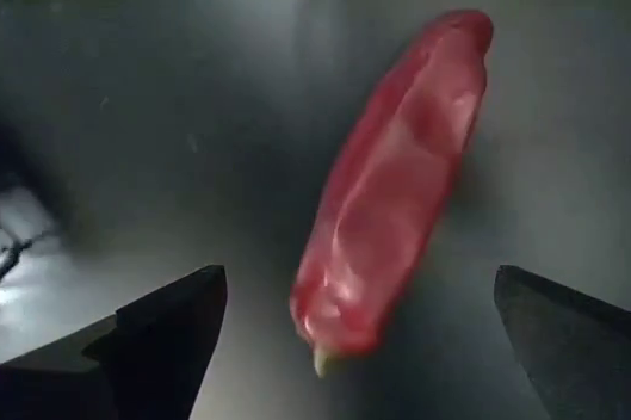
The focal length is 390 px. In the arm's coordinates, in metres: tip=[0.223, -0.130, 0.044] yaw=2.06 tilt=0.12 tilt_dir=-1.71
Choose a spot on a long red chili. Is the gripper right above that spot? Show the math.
Long red chili: at (388, 190)
Spot straight below the gripper: (367, 266)
Error right in the image ≈ 0.006 m
Error up in the image ≈ 0.024 m
Image right, in the arm's axes = (cos(yaw), sin(yaw)) = (cos(2.06), sin(2.06)) = (-0.470, 0.883)
Image up, in the arm's axes = (-sin(yaw), cos(yaw)) = (-0.883, -0.470)
Move = error right × image right + error up × image up = 0.006 × (-0.470, 0.883) + 0.024 × (-0.883, -0.470) = (-0.024, -0.006) m
Goal = tip + move = (0.223, -0.130) + (-0.024, -0.006) = (0.199, -0.136) m
Length of the move = √((-0.024)² + (-0.006)²) = 0.025 m
Lined up (within 0.02 m)? 0.025 ≥ 0.02, so no
